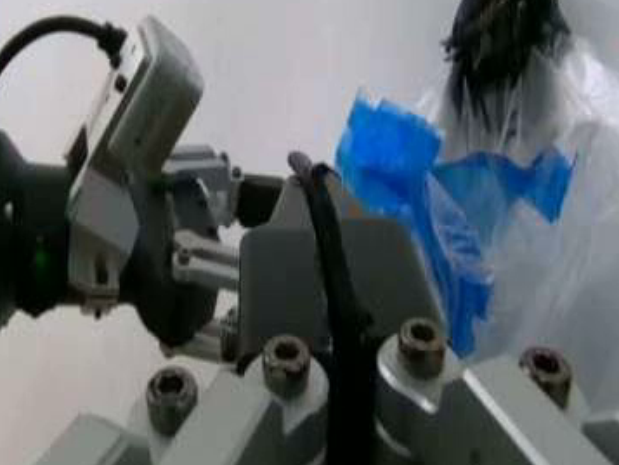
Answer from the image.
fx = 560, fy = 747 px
is the spot at <527, 139> further away than 0.6 metres from cam
(A) No
(B) Yes
Answer: (A)
Depth-wise, the spot at <345, 19> or the spot at <52, 87>: which comes first?
(A) the spot at <345, 19>
(B) the spot at <52, 87>
Answer: (A)
Please tell me the depth of the spot at <122, 384> as seen from the camera.
(A) 0.62 metres
(B) 0.31 metres
(C) 1.24 metres
Answer: (A)
From the camera's point of view, how much farther is the spot at <340, 115> than the spot at <460, 141>?
(A) 0.08 metres
(B) 0.04 metres
Answer: (A)
Compute the depth of the spot at <293, 85> in camera coordinates.
(A) 0.52 metres
(B) 3.08 metres
(C) 1.70 metres
(D) 0.94 metres
Answer: (A)
Can you estimate how far the spot at <122, 384> is from the spot at <460, 141>?
(A) 0.42 metres
(B) 0.22 metres
Answer: (A)
